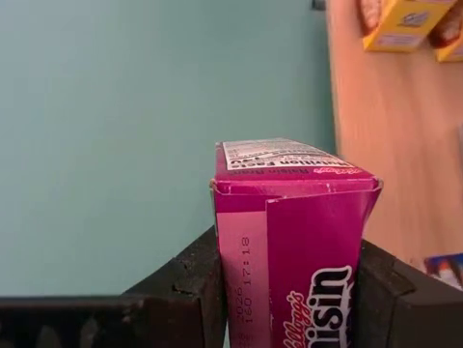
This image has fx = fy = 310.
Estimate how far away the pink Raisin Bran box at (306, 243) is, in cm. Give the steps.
Actual span ≈ 3.3 cm
Opposite edges: (218, 243), (360, 243)
Apparent span = 360 - 218 = 142 px
Depth = focal length * actual span / apparent span = 310 * 3.3 / 142 = 7.2 cm
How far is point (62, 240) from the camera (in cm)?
23.2
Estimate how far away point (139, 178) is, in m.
0.254
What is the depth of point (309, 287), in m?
0.075
